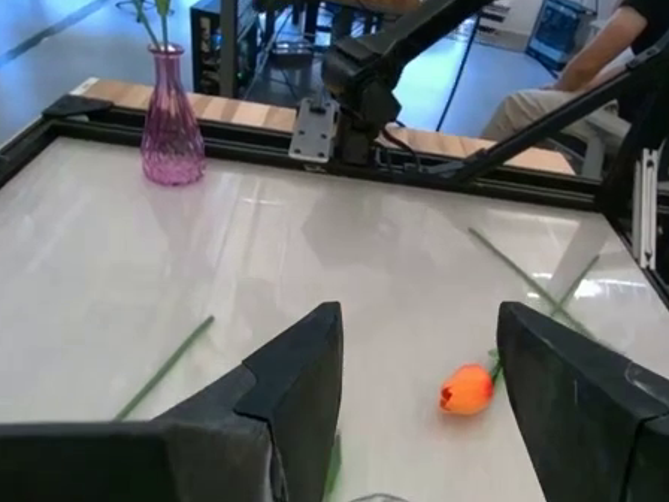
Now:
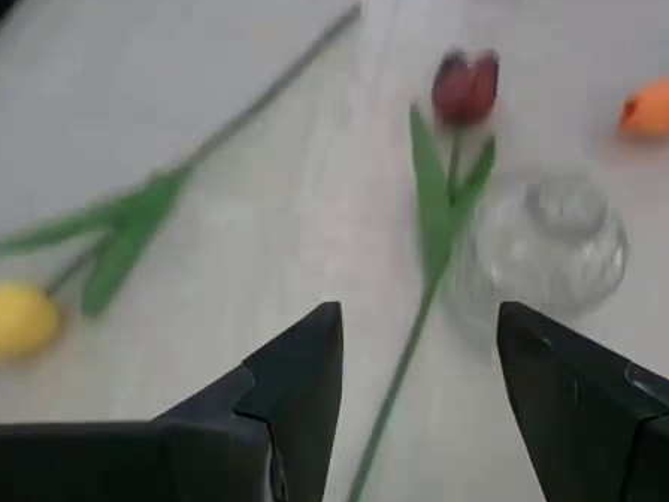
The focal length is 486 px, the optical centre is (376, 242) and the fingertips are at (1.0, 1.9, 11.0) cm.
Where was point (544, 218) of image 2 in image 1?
out of view
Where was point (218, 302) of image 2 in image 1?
out of view
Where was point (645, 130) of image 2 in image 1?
[460, 410]
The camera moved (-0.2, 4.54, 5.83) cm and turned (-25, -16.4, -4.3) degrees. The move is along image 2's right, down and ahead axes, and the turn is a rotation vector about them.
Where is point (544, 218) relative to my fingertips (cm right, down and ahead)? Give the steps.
In image 1: out of view, so can't triangulate
Depth ≈ 16.7 cm
Right of the camera = (x − centre x) × depth ÷ focal length = (544 − 376) × 16.7 ÷ 486 = 5.8 cm
Down from the camera = (y − centre y) × depth ÷ focal length = (218 − 242) × 16.7 ÷ 486 = -0.8 cm
From the fingertips = (right, down, depth) − fingertips = (5.8, -0.8, 16.7) − (1.0, 1.9, 11.0) = (4.8, -2.7, 5.7) cm
Between the fingers? no
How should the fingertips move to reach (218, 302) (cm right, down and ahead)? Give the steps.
In image 1: out of view, so can't triangulate
Depth ≈ 25.8 cm
Right of the camera = (x − centre x) × depth ÷ focal length = (218 − 376) × 25.8 ÷ 486 = -8.4 cm
Down from the camera = (y − centre y) × depth ÷ focal length = (302 − 242) × 25.8 ÷ 486 = 3.2 cm
From the fingertips = (right, down, depth) − fingertips = (-8.4, 3.2, 25.8) − (1.0, 1.9, 11.0) = (-9.4, 1.3, 14.8) cm
Between the fingers? no
